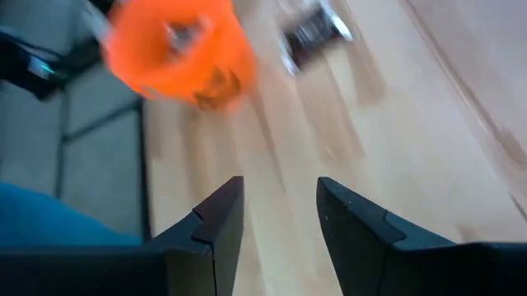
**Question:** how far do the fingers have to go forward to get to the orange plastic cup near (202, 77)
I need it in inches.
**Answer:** 6.9 inches.

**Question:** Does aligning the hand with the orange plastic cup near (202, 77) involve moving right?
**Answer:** No.

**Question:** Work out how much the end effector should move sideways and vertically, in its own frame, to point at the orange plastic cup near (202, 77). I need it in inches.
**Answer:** Left: 2.8 inches; up: 1.0 inches.

